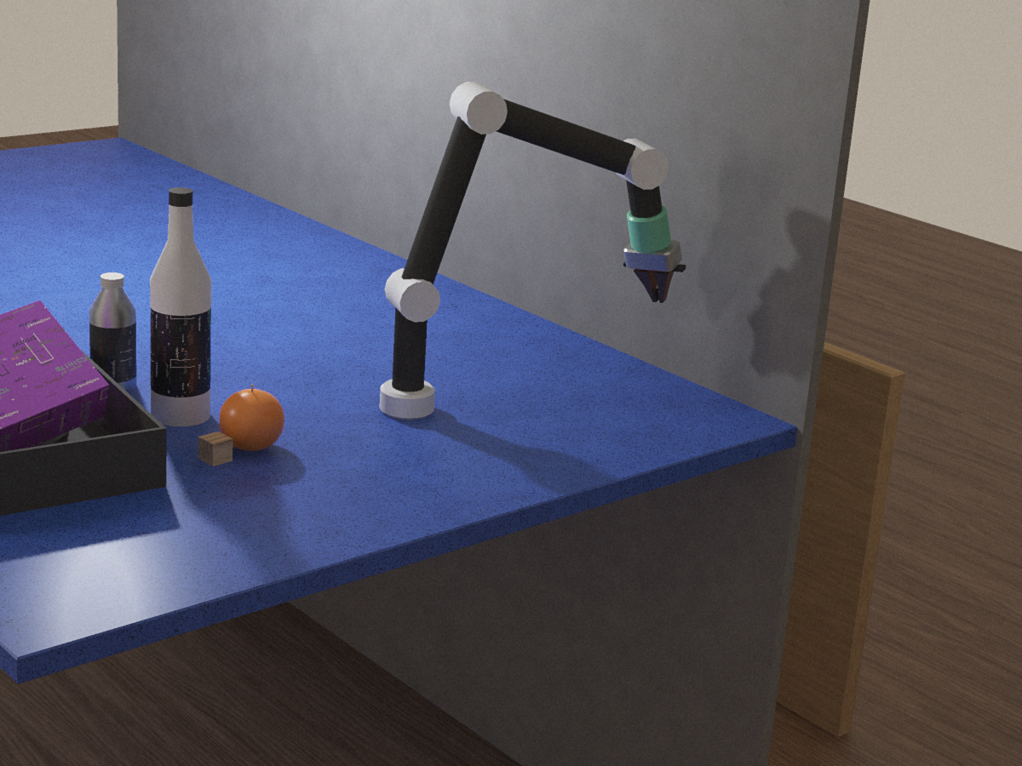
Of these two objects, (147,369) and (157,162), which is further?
(157,162)

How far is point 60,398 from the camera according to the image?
83.76 inches

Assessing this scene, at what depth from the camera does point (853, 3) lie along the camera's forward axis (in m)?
2.252

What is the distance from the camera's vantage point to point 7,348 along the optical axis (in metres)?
2.154

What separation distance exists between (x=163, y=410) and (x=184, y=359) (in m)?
0.076

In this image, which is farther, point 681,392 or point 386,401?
point 681,392

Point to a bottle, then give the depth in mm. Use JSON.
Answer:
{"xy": [180, 322], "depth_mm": 2263}

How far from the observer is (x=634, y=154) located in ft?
7.786

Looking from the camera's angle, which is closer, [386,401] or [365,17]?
[386,401]

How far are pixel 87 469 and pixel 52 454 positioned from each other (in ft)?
0.157

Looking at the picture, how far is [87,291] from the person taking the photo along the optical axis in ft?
9.171

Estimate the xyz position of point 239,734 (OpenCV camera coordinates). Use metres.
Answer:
(-0.466, 0.606, 3.108)

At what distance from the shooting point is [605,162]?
236.9 cm

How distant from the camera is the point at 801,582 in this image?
322.1 centimetres

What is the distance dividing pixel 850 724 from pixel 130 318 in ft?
5.129

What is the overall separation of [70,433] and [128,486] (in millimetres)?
192

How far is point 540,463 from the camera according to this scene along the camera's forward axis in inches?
89.62

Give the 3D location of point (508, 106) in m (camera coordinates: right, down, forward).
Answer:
(-0.004, -0.351, 2.298)
